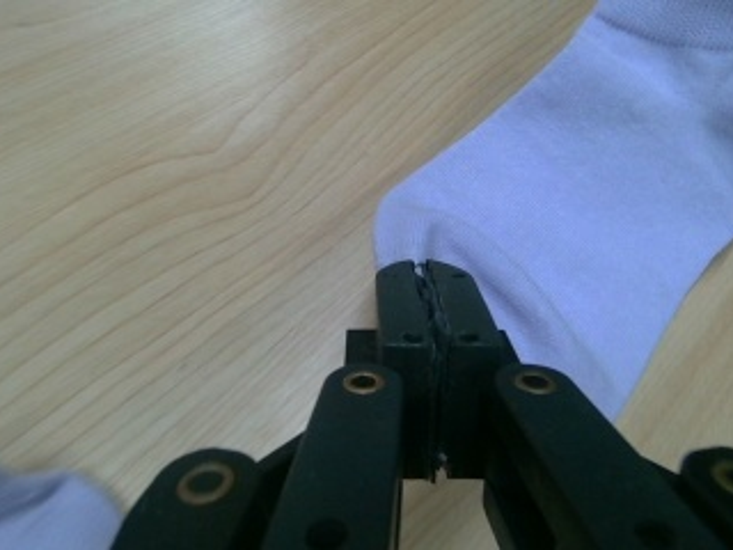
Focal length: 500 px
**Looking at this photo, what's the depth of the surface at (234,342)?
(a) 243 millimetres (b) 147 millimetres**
b

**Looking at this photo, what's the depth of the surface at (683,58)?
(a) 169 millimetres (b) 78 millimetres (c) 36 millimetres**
a

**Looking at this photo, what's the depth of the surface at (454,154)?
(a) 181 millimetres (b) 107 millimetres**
a

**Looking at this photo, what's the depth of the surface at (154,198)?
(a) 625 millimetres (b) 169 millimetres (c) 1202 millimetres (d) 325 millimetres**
b

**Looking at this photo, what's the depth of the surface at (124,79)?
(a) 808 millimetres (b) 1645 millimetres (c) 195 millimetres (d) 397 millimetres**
c

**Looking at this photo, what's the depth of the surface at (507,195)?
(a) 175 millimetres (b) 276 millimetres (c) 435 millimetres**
a

